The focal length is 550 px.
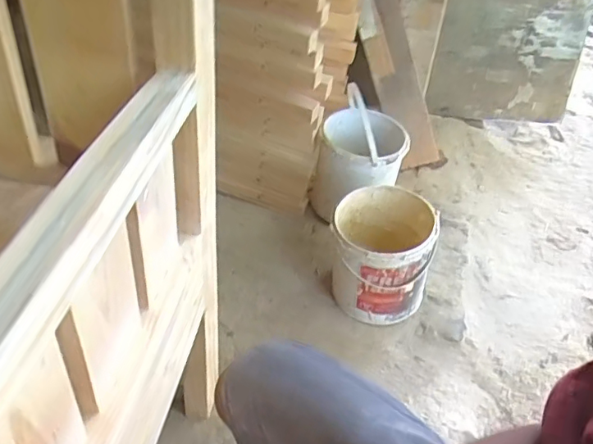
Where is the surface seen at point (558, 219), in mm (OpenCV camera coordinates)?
(633, -7, 1317)

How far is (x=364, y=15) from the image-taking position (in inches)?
46.55

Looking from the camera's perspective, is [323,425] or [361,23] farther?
[361,23]

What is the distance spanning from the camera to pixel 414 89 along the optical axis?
129.2 cm

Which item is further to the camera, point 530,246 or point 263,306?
point 530,246

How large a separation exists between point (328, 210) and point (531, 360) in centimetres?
52.1

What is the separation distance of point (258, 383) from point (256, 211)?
0.643 metres

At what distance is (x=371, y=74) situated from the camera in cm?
129.1

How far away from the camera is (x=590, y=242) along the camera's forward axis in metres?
1.296

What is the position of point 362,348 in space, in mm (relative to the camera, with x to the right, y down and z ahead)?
(116, 223, 961)

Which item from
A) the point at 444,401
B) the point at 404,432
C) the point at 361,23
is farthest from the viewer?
the point at 361,23

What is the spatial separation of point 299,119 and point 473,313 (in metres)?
0.502

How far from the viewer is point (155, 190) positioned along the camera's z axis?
469 millimetres

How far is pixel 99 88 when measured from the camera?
513 millimetres

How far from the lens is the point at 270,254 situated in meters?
1.119

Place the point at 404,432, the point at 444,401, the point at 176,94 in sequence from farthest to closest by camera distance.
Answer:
1. the point at 444,401
2. the point at 404,432
3. the point at 176,94

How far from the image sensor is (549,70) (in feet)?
4.604

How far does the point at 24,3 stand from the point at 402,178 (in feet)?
3.201

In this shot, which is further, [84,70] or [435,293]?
[435,293]

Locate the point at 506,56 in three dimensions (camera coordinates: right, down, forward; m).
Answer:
(0.528, -0.416, 1.370)

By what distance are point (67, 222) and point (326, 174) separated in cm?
86.5

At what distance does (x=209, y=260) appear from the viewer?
663 millimetres

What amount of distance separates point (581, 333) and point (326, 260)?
53.4cm
